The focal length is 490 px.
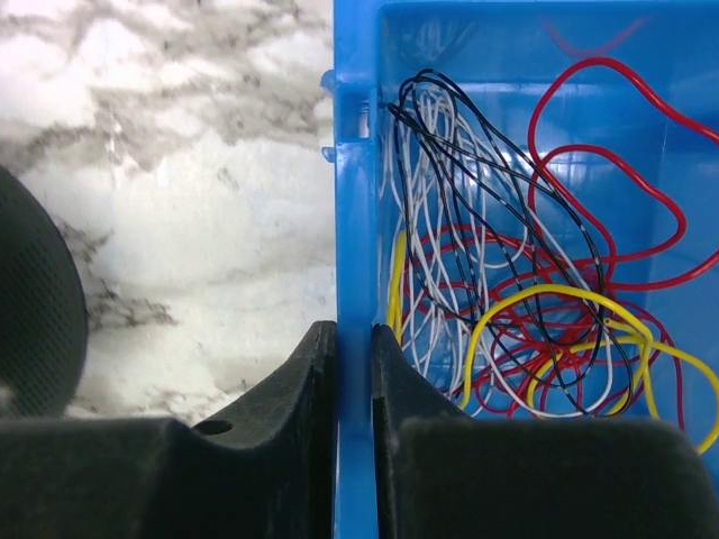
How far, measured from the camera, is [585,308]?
0.683 feet

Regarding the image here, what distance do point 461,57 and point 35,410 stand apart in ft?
0.96

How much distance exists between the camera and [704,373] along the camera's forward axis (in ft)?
0.59

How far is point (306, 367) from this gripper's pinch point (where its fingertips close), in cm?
4.6

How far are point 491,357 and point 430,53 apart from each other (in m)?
0.13

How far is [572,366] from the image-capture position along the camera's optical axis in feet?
0.72

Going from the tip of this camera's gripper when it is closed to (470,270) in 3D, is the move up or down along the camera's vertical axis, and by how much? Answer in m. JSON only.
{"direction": "up", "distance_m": 0.020}

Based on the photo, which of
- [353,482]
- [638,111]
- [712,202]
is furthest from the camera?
[638,111]

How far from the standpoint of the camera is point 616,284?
21.2 centimetres

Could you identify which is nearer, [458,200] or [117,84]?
[458,200]

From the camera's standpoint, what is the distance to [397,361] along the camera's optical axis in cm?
10.8

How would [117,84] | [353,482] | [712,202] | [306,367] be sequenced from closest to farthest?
[306,367]
[353,482]
[712,202]
[117,84]

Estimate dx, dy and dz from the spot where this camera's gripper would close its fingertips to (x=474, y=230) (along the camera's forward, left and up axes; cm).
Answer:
(6.2, -5.1, 3.7)

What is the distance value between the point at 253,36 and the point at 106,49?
73 mm

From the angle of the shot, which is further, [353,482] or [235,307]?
[235,307]

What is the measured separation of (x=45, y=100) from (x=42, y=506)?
273 millimetres

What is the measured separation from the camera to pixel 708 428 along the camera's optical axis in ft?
0.60

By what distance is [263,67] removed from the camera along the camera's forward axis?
0.756 ft

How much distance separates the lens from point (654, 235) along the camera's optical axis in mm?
214

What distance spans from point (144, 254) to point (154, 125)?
0.07 m

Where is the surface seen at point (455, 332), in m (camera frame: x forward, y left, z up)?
(0.218, -0.043, -0.029)

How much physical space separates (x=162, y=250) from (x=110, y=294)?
1.58 inches

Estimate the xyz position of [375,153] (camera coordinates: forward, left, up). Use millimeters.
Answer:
(118, -4, 28)

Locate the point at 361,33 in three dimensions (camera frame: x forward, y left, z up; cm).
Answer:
(11.3, 0.0, 5.5)

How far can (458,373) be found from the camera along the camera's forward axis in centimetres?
21.9

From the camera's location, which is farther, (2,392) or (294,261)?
(2,392)

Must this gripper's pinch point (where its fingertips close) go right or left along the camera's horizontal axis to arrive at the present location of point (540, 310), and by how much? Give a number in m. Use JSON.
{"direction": "right", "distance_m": 0.080}
